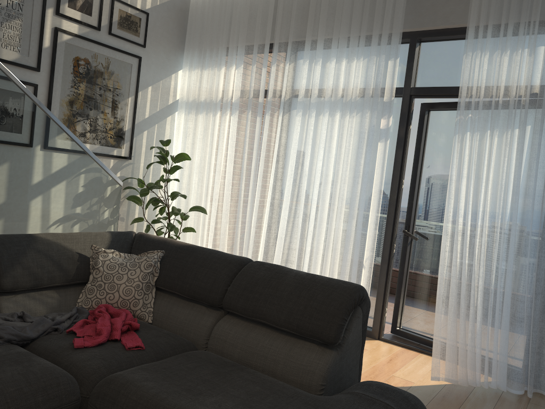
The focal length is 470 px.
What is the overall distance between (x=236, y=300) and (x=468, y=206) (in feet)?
5.86

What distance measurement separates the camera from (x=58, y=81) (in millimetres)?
3887

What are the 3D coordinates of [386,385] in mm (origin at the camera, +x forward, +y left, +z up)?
(2003, -482, -769)

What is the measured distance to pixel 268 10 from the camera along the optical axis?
14.5 ft

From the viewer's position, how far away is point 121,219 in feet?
15.1

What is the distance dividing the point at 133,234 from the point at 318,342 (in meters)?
1.49

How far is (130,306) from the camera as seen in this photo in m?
2.46

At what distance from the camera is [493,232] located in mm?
3103

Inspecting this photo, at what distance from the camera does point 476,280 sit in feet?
10.4

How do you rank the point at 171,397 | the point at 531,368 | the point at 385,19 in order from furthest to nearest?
the point at 385,19 → the point at 531,368 → the point at 171,397

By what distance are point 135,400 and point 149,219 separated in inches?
133

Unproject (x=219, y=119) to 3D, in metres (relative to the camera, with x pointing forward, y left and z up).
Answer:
(4.67, 0.53, 0.84)

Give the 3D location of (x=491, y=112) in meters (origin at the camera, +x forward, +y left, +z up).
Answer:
(3.16, -1.47, 0.62)

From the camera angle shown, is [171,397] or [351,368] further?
[351,368]

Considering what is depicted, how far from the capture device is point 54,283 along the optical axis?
2.39 m

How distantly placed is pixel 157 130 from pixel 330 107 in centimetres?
188

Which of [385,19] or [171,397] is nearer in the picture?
[171,397]

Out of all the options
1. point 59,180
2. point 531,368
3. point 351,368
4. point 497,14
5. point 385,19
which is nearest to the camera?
point 351,368

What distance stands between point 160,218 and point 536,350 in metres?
3.36

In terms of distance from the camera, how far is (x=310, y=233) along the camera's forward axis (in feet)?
13.1

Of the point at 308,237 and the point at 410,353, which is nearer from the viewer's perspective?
the point at 410,353

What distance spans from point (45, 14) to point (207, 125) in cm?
164

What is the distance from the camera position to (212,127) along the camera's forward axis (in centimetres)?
458
